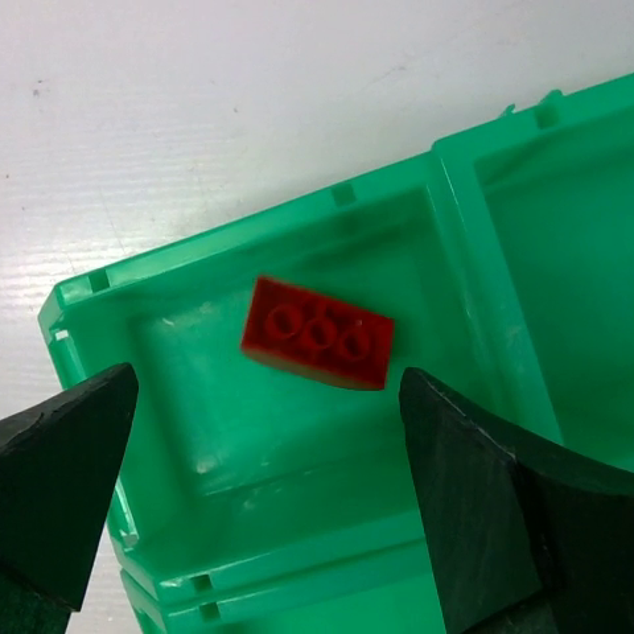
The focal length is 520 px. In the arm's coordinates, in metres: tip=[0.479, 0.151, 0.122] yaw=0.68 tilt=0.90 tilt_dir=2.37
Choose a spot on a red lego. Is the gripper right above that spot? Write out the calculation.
Red lego: at (318, 337)
Where the gripper would land: (289, 364)
Offset right in the image ≈ 0.011 m
Offset up in the image ≈ 0.010 m
Image right, in the arm's axes = (cos(yaw), sin(yaw)) = (cos(0.68), sin(0.68)) = (0.778, 0.629)
Image up, in the arm's axes = (-sin(yaw), cos(yaw)) = (-0.629, 0.778)
Move = offset right × image right + offset up × image up = 0.011 × (0.778, 0.629) + 0.010 × (-0.629, 0.778) = (0.002, 0.015) m
New position = tip + move = (0.479, 0.151) + (0.002, 0.015) = (0.481, 0.166) m
Distance to move = √(0.002² + 0.015²) = 0.015 m
Lined up (within 0.02 m)? 0.015 < 0.02, so yes
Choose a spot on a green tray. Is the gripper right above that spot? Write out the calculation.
Green tray: at (525, 250)
Where the gripper would land: (289, 364)
Offset right in the image ≈ 0.100 m
Offset up in the image ≈ 0.049 m
Image right, in the arm's axes = (cos(yaw), sin(yaw)) = (cos(0.68), sin(0.68)) = (0.778, 0.629)
Image up, in the arm's axes = (-sin(yaw), cos(yaw)) = (-0.629, 0.778)
Move = offset right × image right + offset up × image up = 0.100 × (0.778, 0.629) + 0.049 × (-0.629, 0.778) = (0.047, 0.101) m
New position = tip + move = (0.479, 0.151) + (0.047, 0.101) = (0.526, 0.252) m
Distance to move = √(0.047² + 0.101²) = 0.111 m
Lined up (within 0.02 m)? 0.111 ≥ 0.02, so no
